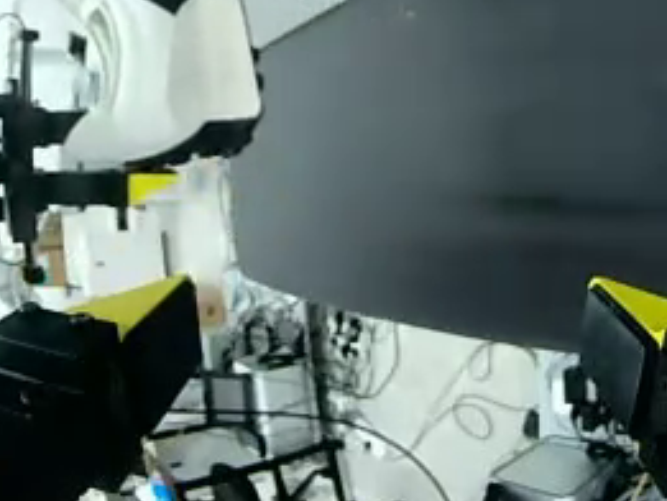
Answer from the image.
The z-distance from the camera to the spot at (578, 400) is 111 centimetres.
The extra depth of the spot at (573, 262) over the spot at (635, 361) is 35 centimetres.
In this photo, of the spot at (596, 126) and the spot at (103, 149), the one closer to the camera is the spot at (103, 149).
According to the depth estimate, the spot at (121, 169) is 32 centimetres from the camera.
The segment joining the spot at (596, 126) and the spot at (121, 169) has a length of 36 centimetres.
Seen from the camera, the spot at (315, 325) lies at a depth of 219 centimetres.
